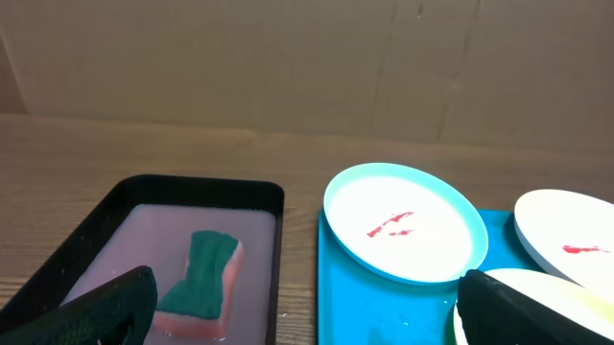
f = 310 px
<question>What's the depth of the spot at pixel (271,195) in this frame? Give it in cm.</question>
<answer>37.3 cm</answer>
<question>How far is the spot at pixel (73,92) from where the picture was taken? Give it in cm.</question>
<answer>57.7 cm</answer>
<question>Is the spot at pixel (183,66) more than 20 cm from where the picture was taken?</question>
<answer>Yes</answer>
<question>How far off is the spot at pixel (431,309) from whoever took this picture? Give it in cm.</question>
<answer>28.0 cm</answer>
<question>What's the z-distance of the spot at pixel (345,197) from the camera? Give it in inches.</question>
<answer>15.2 in</answer>
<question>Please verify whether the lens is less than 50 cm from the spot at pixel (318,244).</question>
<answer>Yes</answer>
